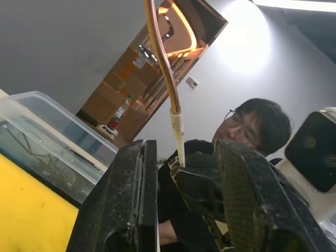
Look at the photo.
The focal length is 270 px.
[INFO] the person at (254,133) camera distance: 855 millimetres.
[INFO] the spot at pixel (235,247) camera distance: 77 millimetres.
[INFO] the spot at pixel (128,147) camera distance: 82 millimetres.
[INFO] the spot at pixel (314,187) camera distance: 175 millimetres.
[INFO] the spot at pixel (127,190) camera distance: 65 millimetres.
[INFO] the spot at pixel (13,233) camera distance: 201 millimetres.
